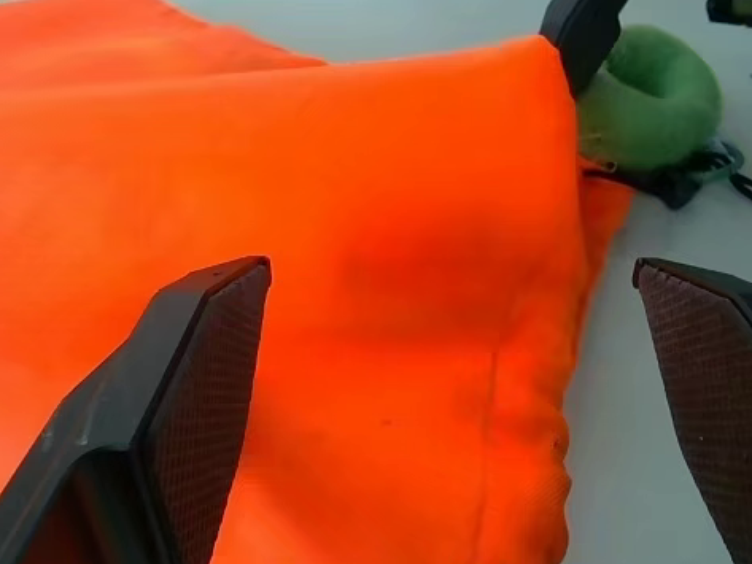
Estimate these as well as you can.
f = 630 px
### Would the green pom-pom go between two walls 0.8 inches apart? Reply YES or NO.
NO

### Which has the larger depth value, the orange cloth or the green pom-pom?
the green pom-pom

